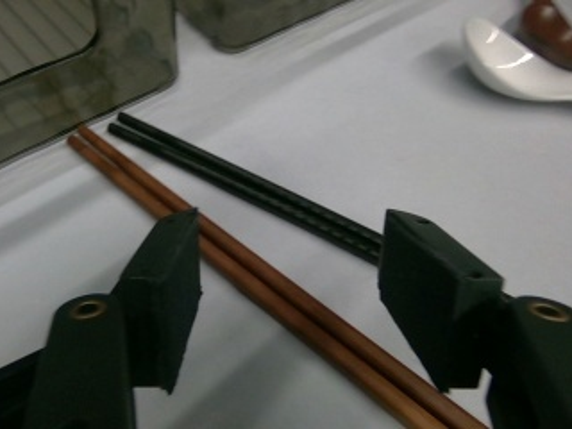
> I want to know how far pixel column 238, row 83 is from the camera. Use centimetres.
Approx. 18 centimetres
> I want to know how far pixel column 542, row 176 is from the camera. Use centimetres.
Approx. 18 centimetres
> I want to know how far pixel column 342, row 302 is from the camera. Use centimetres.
Approx. 13 centimetres
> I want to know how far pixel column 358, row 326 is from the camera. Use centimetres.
Approx. 13 centimetres
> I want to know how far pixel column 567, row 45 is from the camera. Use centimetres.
Approx. 21 centimetres
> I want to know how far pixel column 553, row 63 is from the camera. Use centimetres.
Approx. 21 centimetres
